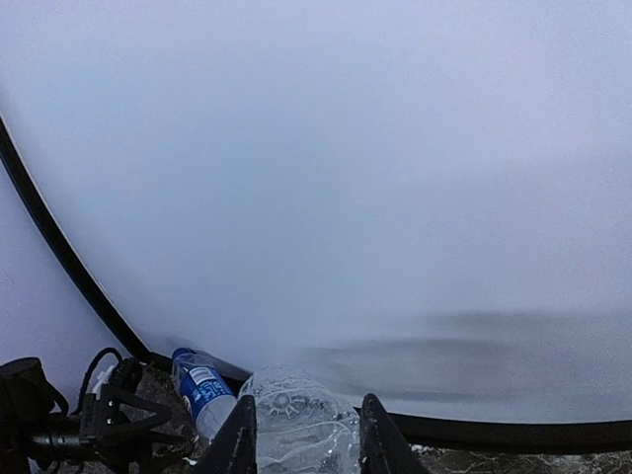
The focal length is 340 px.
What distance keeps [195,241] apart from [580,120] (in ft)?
0.95

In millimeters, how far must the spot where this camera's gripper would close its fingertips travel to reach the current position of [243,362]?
326

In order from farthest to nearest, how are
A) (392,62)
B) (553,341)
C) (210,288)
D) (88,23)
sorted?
(210,288) > (88,23) > (553,341) > (392,62)

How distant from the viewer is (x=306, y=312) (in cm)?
27.1

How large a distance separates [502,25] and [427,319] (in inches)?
7.06

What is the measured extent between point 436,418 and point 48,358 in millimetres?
633

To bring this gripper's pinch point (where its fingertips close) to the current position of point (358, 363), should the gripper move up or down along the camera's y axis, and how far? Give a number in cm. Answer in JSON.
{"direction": "down", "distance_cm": 5.8}

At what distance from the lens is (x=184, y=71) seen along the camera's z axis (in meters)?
0.19

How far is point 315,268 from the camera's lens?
236 mm

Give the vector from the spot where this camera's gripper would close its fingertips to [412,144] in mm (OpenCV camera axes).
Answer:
(51, -97, 62)

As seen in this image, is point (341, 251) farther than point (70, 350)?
No

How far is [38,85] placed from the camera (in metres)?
0.29

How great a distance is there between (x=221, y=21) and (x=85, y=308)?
60.5 centimetres

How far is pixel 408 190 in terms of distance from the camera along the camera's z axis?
0.17m

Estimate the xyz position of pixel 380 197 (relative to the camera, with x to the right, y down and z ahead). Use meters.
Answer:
(0.040, -0.022, 0.181)

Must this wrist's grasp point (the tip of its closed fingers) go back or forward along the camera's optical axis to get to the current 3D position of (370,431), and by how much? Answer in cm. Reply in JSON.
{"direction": "back", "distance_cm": 1.9}

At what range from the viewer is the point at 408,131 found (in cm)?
15.2

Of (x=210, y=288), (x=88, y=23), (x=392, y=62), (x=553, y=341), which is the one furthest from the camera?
(x=210, y=288)

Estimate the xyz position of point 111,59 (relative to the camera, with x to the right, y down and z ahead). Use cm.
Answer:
(-15.7, -14.3, 21.5)

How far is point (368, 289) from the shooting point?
22.4 centimetres

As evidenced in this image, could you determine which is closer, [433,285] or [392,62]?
[392,62]

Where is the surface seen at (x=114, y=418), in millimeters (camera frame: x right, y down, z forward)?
(-191, 179, 266)

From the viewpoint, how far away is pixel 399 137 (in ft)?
0.51

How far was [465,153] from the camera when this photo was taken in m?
0.14

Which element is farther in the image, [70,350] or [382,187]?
[70,350]

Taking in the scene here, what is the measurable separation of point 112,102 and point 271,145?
165 millimetres

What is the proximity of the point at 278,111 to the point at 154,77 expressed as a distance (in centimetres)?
10.6
